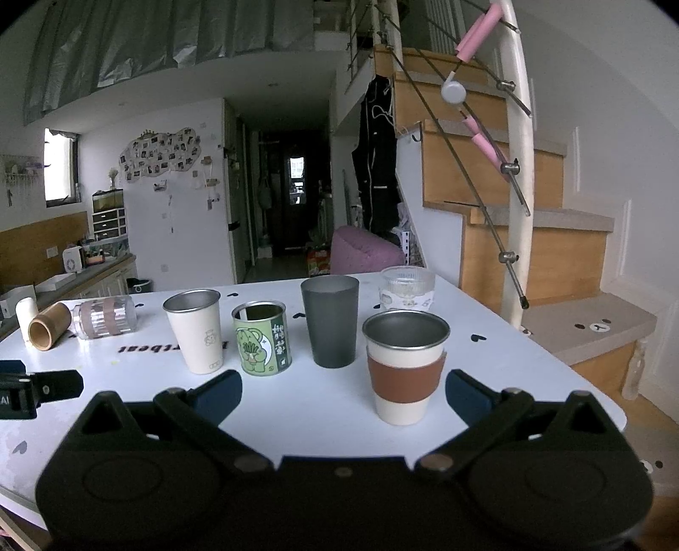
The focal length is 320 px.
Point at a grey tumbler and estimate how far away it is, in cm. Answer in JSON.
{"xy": [331, 297], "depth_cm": 37.6}
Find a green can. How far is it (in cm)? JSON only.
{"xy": [260, 324], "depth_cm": 37.7}
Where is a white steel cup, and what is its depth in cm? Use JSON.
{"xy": [201, 314], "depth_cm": 36.7}
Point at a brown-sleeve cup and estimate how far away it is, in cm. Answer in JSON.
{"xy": [402, 385], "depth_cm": 27.7}
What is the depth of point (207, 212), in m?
2.740
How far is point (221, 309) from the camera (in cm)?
62.8
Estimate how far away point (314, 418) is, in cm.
32.3
